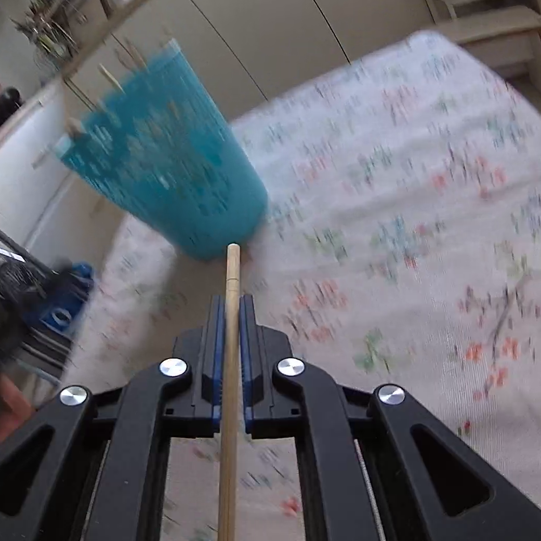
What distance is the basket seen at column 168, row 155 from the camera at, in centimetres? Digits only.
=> 21.3
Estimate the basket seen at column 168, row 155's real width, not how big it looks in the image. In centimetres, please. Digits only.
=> 10.5
